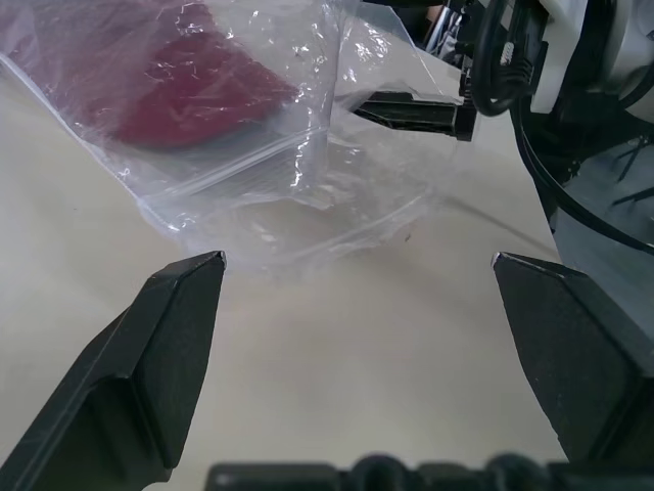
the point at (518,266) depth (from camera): 9.3cm
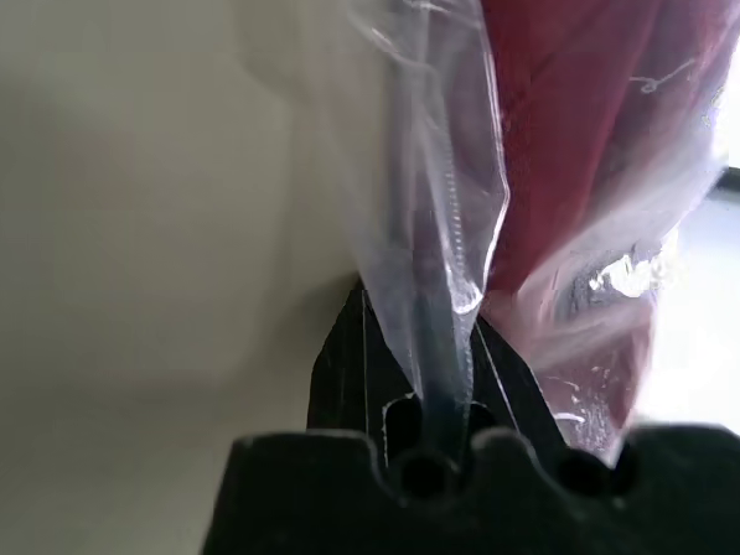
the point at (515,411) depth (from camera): 6.7cm
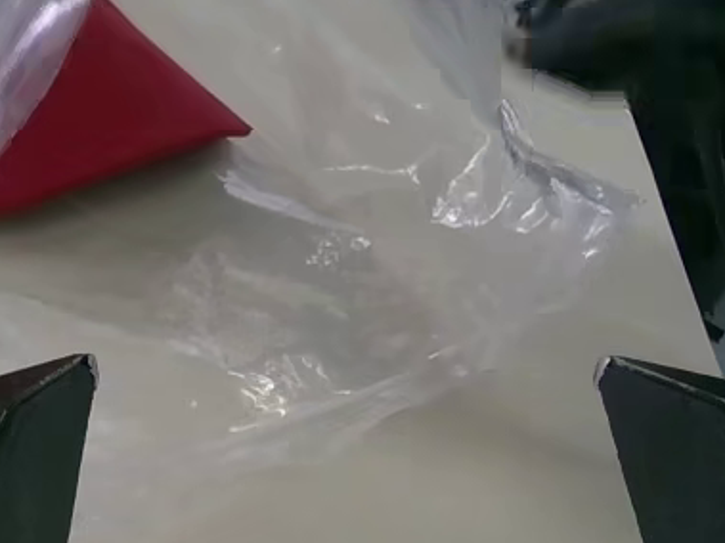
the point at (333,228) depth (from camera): 25.2cm
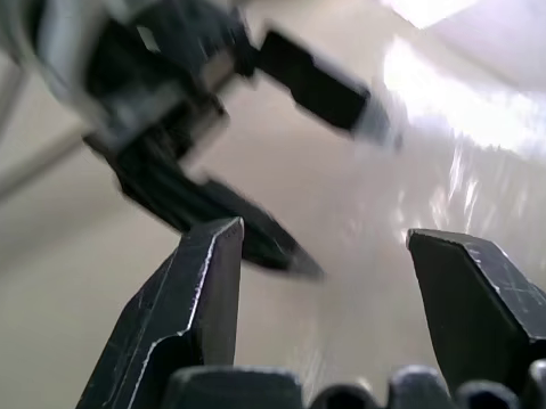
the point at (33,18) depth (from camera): 15.4cm
